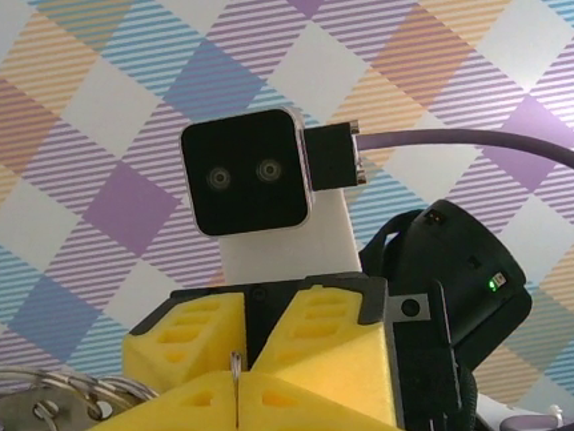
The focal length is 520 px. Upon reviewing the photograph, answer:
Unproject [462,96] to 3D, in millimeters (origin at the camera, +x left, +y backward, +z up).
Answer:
(-208, -644, 143)

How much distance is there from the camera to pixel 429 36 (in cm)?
62.4

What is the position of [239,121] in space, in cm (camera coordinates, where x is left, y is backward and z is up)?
(1.7, -18.0, 3.2)

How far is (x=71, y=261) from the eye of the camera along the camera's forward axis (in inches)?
24.73

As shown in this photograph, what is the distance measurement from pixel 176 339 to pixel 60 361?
0.602 meters

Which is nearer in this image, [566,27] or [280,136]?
[280,136]

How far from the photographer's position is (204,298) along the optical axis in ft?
0.542

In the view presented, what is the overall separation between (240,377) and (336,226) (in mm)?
105

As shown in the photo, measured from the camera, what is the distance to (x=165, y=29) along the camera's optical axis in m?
0.587

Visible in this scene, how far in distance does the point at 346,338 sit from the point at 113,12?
1.870 ft

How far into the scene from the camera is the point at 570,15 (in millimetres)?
637

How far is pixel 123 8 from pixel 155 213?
0.242 meters

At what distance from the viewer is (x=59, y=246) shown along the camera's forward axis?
2.044 feet

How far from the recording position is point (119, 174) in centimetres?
61.5

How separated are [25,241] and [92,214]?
0.091 meters

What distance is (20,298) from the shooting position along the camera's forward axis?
24.79 inches

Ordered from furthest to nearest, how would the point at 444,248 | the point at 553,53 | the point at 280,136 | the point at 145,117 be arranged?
the point at 553,53
the point at 145,117
the point at 444,248
the point at 280,136

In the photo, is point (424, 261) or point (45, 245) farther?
point (45, 245)

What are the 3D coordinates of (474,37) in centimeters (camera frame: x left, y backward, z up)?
(-21.9, -63.0, 20.9)

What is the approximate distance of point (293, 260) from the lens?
0.629 ft

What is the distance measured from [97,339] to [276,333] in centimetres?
59.8

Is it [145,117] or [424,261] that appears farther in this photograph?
[145,117]

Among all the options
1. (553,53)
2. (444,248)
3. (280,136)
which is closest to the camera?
(280,136)
